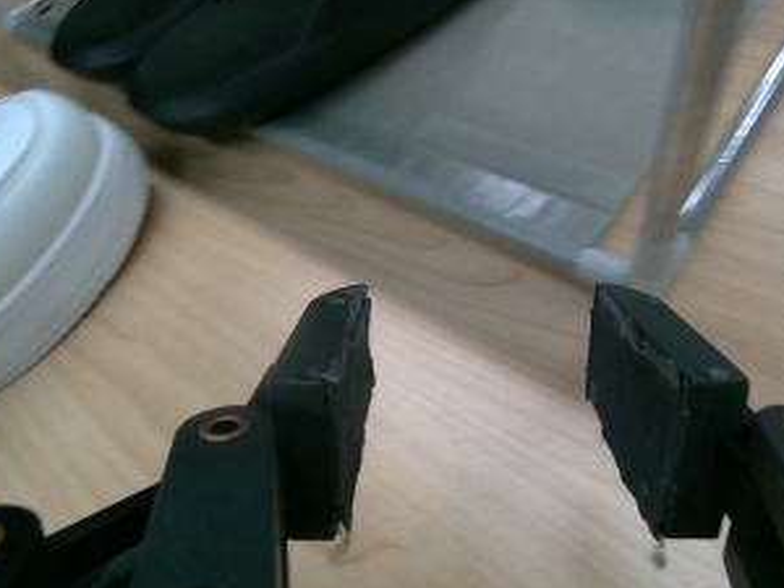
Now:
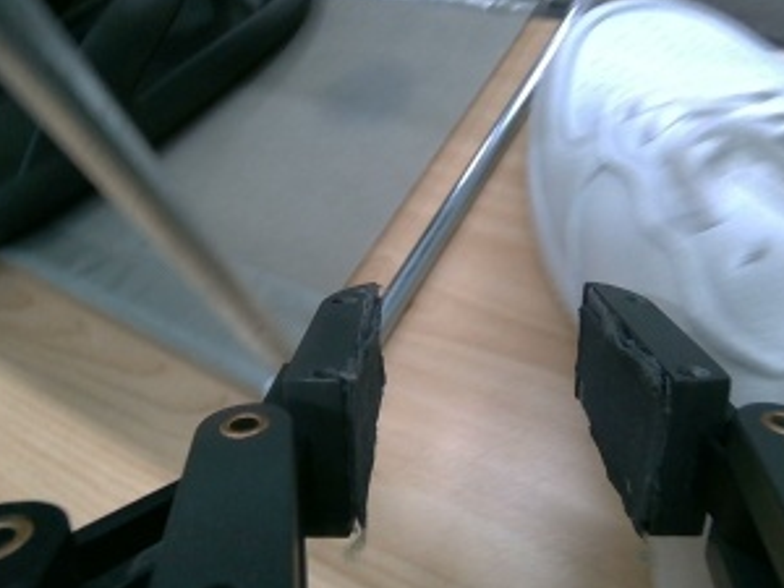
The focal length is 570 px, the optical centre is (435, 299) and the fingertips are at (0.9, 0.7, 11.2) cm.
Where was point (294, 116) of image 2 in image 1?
[555, 14]
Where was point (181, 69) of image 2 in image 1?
out of view
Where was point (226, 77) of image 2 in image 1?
out of view
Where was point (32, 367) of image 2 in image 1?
[302, 235]
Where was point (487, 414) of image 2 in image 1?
out of view
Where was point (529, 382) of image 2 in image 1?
out of view
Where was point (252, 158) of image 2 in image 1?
[515, 52]
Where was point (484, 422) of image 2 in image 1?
out of view
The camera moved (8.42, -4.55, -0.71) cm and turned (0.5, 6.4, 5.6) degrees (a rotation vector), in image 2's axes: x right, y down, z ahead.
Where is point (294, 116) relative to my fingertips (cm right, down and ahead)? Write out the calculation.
In image 1: (555, 14)
Lens distortion: small
With the camera's turn undone = (555, 14) rotated by (-0.5, -6.4, -5.6) degrees = (462, 17)
Disparity in x = 462 - 294 = 168 px
Pixels from centre = 462 - 435 = 27 px
Depth = (focal length * move right - pixels from centre * move ahead) / disparity = (570 * 8.42 - 27 * (-0.71)) / 168 = (4799.4 - (-19.17)) / 168 = 4818.57 / 168 = 28.7 cm
Right of the camera = (x - centre x) * depth / focal length = (294 - 435) * 28.7 / 570 = -7.1 cm
Down from the camera = (y - centre y) * depth / focal length = (116 - 299) * 28.7 / 570 = -9.2 cm
Offset = (right, down, depth) - fingertips = (-7.1, -9.2, 28.7) - (0.9, 0.7, 11.2) = (-8.0, -9.9, 17.5) cm
Would closing now pinch that exact spot? no
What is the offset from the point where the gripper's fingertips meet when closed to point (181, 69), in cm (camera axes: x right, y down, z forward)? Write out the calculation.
In image 1: out of view, so can't triangulate
Estimated depth ≈ 27.9 cm
Right of the camera ≈ -12.5 cm
Down from the camera ≈ -11.4 cm
Offset = (right, down, depth) - fingertips = (-12.5, -11.4, 27.9) - (0.9, 0.7, 11.2) = (-13.4, -12.1, 16.7) cm
Would closing now pinch that exact spot? no
